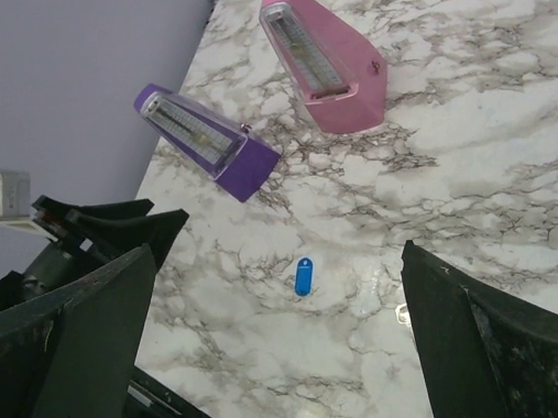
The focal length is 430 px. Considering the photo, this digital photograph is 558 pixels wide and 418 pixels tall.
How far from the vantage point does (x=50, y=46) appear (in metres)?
0.719

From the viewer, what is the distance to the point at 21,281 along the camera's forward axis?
408 mm

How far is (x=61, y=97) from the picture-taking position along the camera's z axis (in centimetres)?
74.4

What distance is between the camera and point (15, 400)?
0.259 feet

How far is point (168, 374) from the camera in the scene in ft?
2.072

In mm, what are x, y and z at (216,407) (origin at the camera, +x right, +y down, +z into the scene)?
(-81, 257, 565)

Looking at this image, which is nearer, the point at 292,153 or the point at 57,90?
the point at 292,153

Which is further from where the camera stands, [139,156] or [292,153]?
[139,156]

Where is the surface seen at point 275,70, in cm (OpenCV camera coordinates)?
(-0.5, -23.0, 71.6)

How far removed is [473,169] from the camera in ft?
1.540

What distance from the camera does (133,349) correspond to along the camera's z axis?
133 mm

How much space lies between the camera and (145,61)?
0.853 m

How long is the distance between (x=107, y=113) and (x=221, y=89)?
221mm

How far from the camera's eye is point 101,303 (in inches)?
4.39

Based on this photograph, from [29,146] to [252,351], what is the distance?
499 mm

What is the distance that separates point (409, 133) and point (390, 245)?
5.70 inches

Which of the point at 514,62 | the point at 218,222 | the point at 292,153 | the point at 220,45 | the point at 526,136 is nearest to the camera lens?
the point at 526,136

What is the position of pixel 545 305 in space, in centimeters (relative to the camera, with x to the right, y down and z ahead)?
(24.7, 8.9, 39.0)

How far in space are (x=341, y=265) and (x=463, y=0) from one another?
38.2cm

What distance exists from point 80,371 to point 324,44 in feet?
1.479

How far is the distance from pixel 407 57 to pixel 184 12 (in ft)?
1.777

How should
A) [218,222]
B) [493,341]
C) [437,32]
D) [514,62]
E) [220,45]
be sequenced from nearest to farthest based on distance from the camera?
[493,341] → [514,62] → [437,32] → [218,222] → [220,45]

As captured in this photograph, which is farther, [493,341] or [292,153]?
[292,153]
